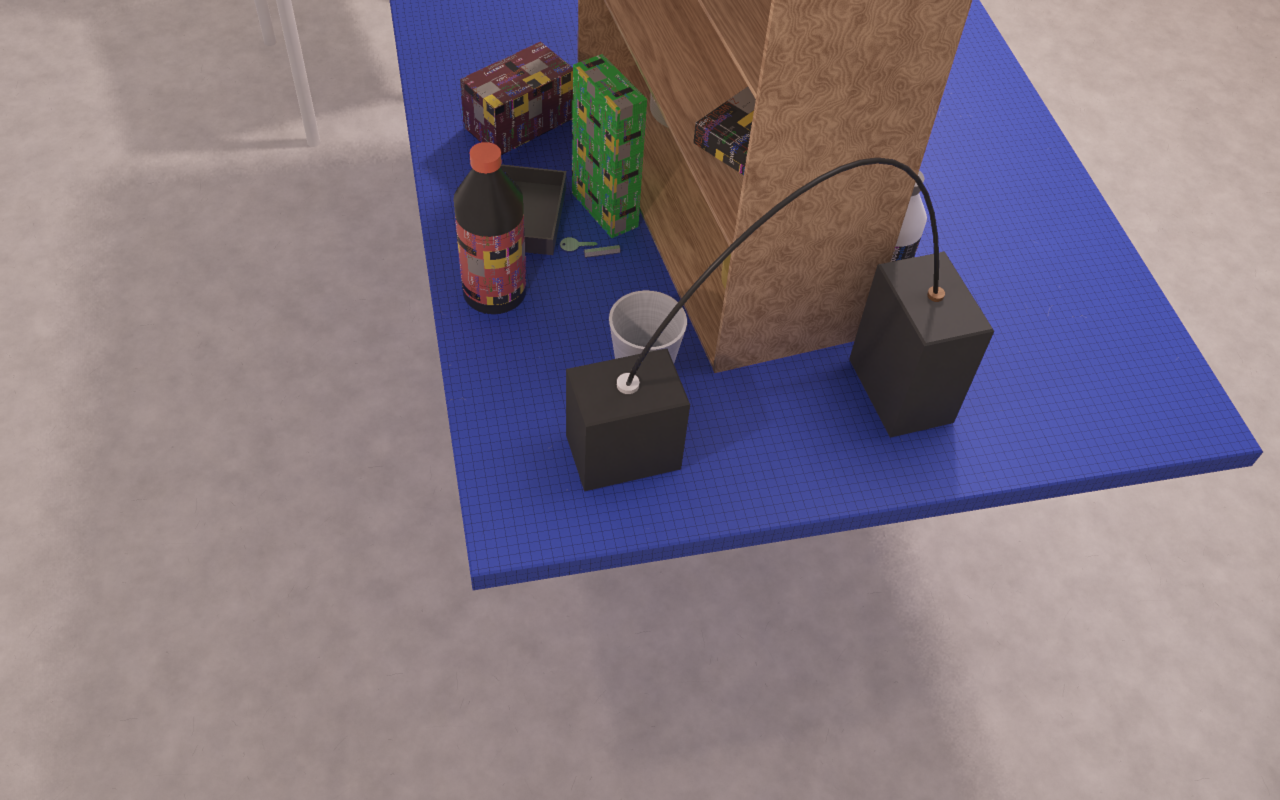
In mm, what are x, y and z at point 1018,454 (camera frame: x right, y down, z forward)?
(385, 56, 1218)

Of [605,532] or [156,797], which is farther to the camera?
[156,797]

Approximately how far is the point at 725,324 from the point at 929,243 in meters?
0.34

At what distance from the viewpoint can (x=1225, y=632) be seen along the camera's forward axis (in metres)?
2.00

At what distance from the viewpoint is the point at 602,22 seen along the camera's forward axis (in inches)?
58.70

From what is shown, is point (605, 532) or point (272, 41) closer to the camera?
point (605, 532)

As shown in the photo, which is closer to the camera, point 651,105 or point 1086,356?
point 1086,356

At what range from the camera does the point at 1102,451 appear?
4.021 feet

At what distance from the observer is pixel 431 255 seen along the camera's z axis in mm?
1343

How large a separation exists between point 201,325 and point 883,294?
1.56 metres

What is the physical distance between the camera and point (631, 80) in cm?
154.1

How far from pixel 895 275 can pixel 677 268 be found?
28.0 centimetres

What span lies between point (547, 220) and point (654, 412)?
38.3 cm

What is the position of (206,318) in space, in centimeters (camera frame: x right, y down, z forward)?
(-83.4, -15.7, 230.0)

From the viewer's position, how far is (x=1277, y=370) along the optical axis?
2359 millimetres

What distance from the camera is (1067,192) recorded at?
1.46m

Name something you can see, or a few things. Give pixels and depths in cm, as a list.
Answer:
- bottle (490,234): 119.9 cm

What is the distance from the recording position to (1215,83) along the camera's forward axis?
2909 mm
